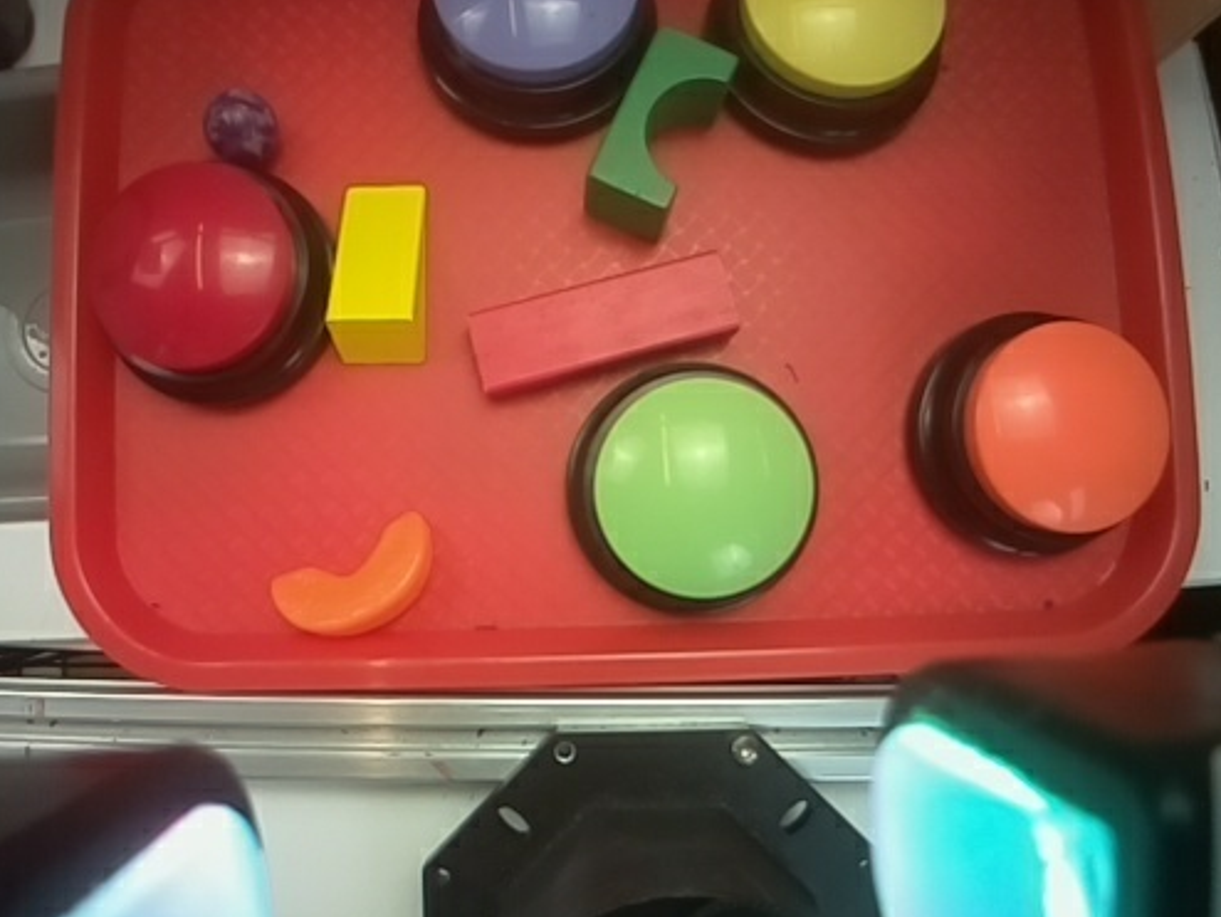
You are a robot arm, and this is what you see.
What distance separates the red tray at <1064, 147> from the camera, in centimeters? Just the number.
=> 30.9
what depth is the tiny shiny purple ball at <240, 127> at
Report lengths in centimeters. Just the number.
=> 28.2
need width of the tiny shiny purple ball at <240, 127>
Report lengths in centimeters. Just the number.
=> 2.6
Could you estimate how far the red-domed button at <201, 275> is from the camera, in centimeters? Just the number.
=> 26.7
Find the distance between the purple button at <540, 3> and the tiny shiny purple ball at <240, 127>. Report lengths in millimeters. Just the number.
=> 113
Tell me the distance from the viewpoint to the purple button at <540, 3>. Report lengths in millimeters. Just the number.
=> 271
